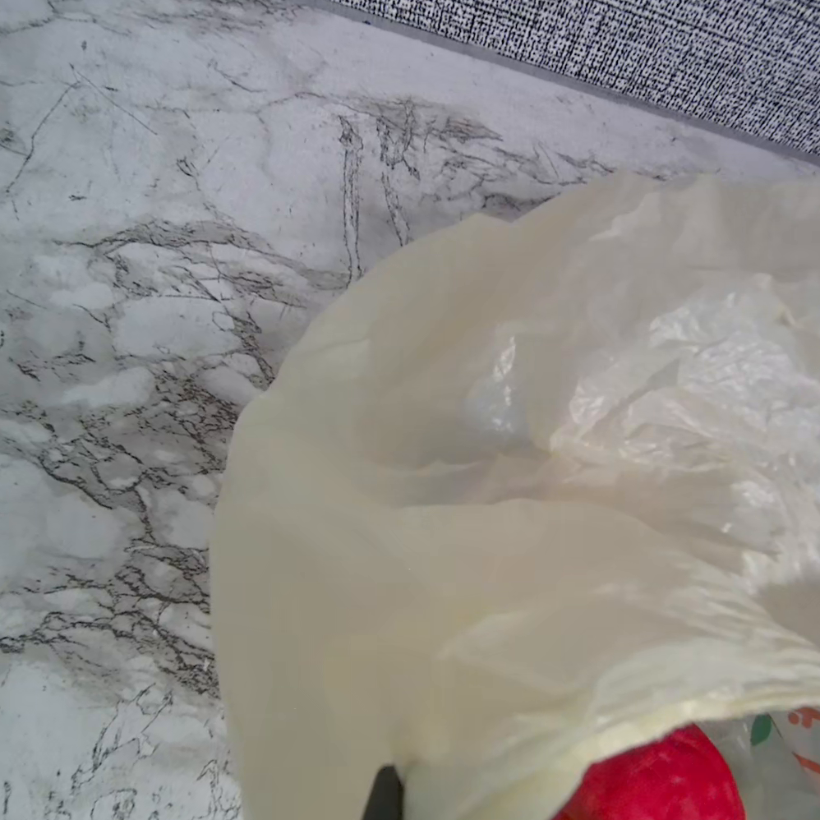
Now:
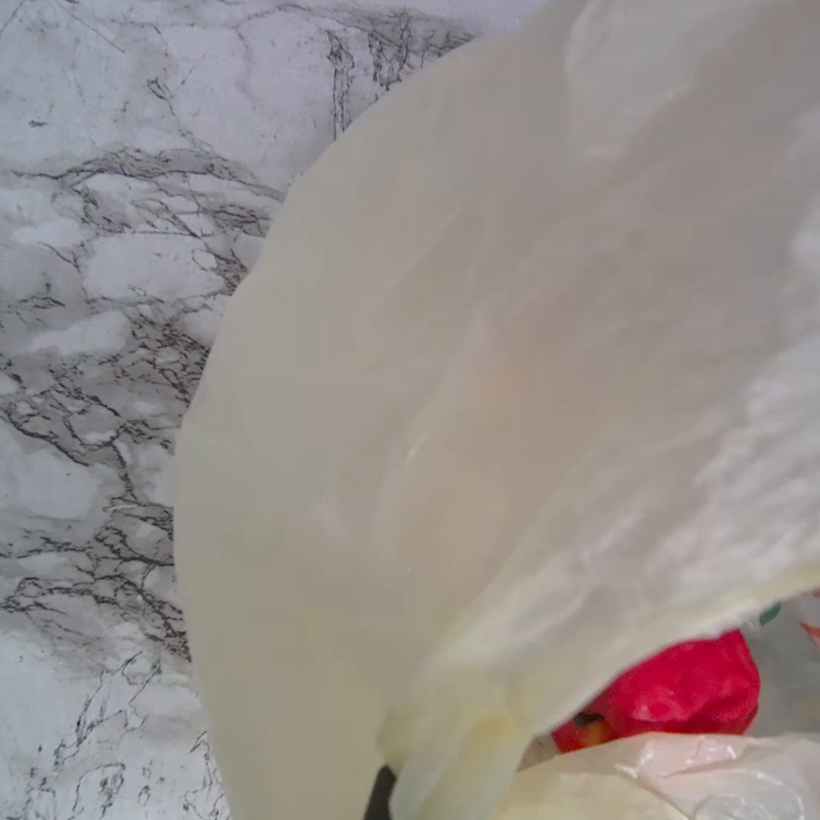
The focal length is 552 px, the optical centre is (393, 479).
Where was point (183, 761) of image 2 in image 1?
[190, 788]
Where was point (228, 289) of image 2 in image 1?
[244, 348]
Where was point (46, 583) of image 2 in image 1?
[69, 617]
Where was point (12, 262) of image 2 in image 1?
[50, 322]
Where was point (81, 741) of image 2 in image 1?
[97, 767]
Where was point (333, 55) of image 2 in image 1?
[345, 138]
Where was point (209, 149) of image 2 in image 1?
[230, 222]
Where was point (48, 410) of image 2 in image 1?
[77, 457]
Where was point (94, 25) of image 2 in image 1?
[130, 110]
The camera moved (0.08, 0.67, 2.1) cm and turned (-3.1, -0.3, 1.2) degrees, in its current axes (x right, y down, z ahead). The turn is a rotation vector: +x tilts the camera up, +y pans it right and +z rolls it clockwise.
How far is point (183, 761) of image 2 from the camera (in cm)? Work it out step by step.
Same point in image 1: (190, 788)
Lens distortion: small, but non-square pixels can throw off triangulation
Depth ≈ 20.2 cm
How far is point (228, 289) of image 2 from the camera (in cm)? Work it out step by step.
Same point in image 1: (244, 348)
Lens distortion: small, but non-square pixels can throw off triangulation
Depth ≈ 25.1 cm
